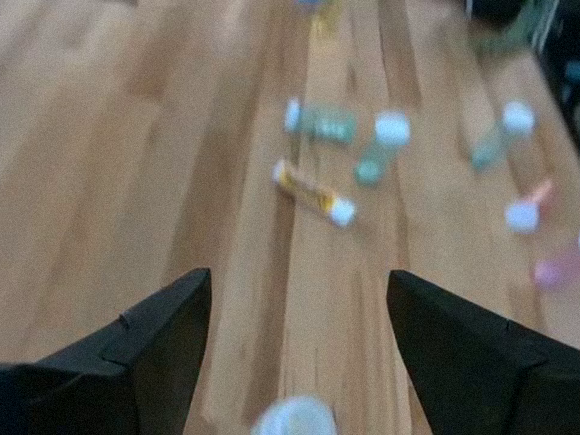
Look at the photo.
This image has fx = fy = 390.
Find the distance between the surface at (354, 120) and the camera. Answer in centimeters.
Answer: Roughly 39.4 cm.
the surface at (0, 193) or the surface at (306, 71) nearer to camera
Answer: Pretty sure it's the surface at (0, 193).
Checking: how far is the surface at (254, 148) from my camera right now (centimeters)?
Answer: Approximately 34.7 cm.
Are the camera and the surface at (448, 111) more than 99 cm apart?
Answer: No.
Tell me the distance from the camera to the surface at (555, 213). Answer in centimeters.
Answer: The depth is 39.1 cm.
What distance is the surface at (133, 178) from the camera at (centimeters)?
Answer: About 30.1 cm.
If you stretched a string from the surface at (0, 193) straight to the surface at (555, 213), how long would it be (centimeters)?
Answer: Just about 48.2 cm.
